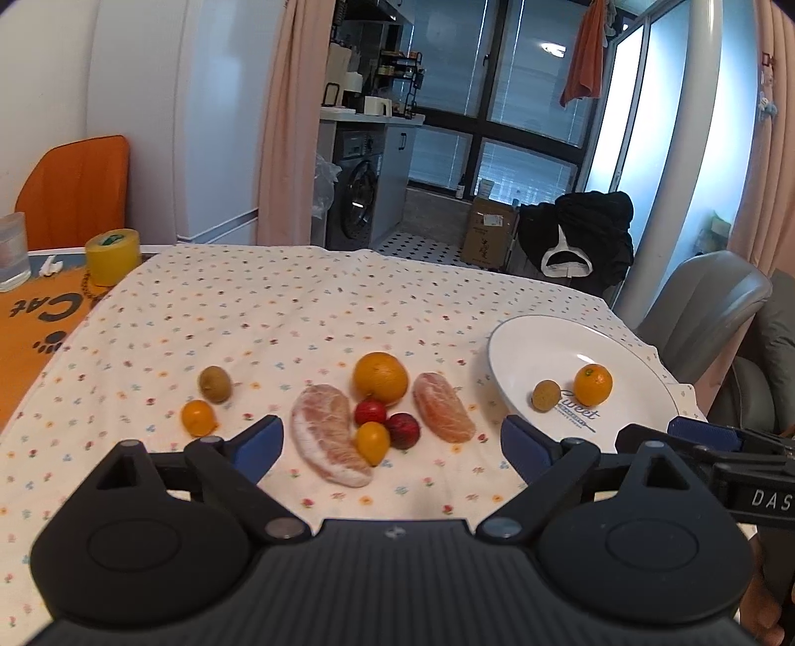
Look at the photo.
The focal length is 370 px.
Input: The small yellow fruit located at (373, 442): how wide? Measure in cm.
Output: Around 2.6 cm, I'd say.
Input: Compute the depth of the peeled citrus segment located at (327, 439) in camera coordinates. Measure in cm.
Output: 23.3 cm from the camera.
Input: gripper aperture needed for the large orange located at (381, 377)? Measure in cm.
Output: Roughly 4.2 cm.
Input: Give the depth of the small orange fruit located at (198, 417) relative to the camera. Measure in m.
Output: 0.223 m or so.
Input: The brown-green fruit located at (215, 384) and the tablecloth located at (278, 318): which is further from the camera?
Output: The tablecloth is deeper.
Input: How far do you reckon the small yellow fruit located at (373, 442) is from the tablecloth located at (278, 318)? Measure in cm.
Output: They're about 18.6 cm apart.
